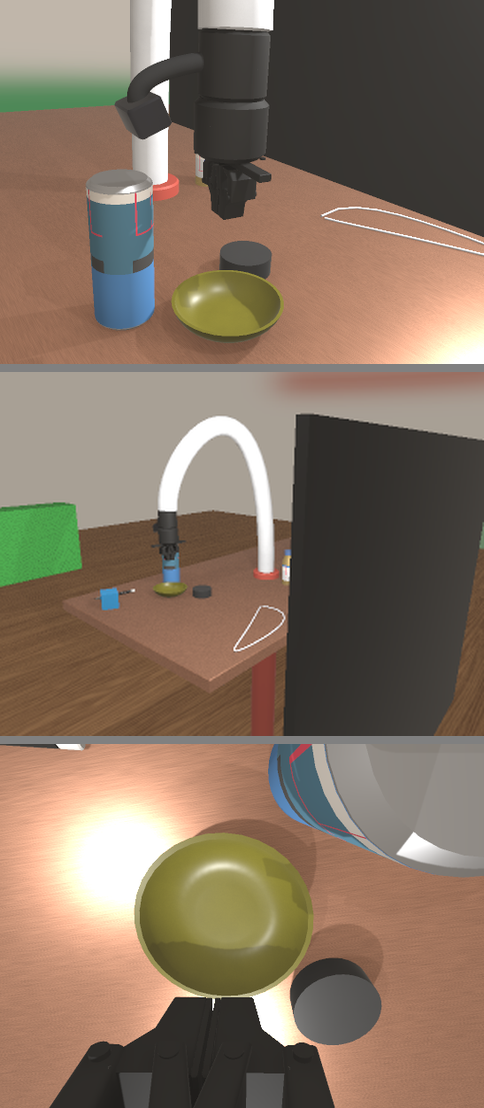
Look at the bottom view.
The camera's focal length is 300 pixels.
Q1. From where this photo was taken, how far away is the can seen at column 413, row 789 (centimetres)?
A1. 4.2 centimetres.

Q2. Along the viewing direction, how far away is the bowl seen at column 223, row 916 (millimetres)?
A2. 189 millimetres.

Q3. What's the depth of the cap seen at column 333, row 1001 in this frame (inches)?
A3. 7.5 inches.

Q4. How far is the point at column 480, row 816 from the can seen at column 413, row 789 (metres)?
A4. 0.011 metres.

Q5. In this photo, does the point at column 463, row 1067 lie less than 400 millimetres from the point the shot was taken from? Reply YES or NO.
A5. YES.

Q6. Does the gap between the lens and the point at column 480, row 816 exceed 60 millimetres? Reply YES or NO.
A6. NO.

